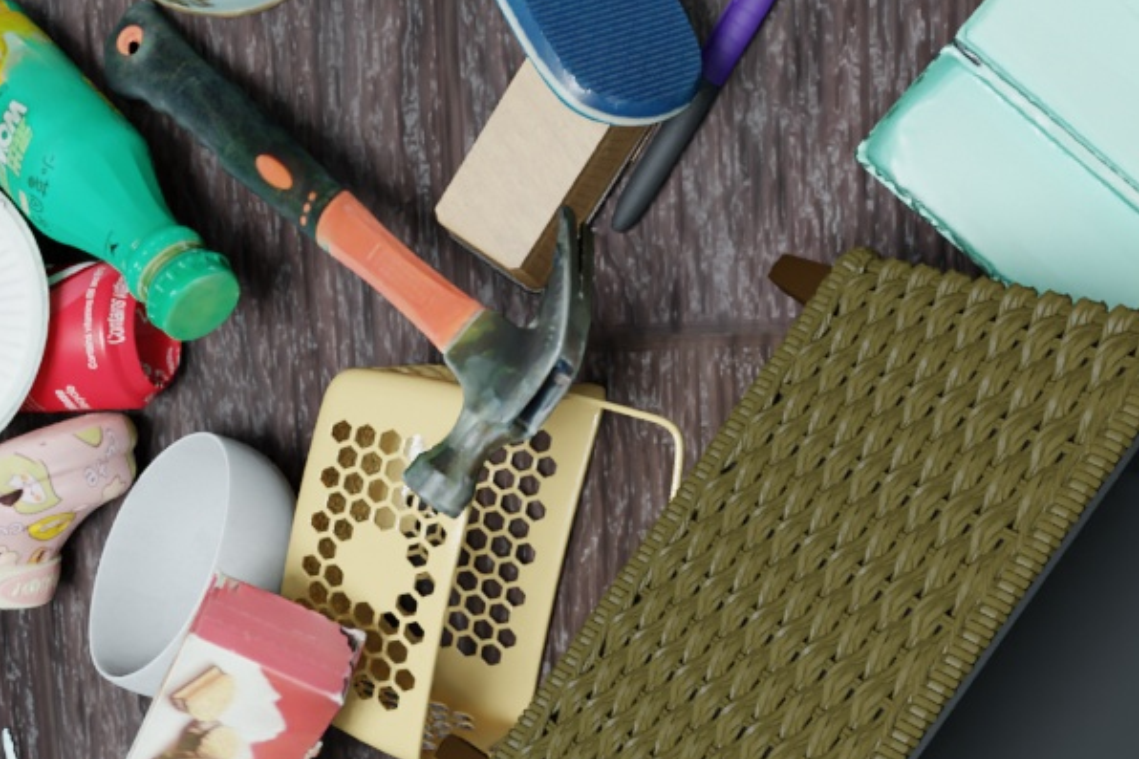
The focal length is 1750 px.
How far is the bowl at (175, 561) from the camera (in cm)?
87.8
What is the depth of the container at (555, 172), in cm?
82.2
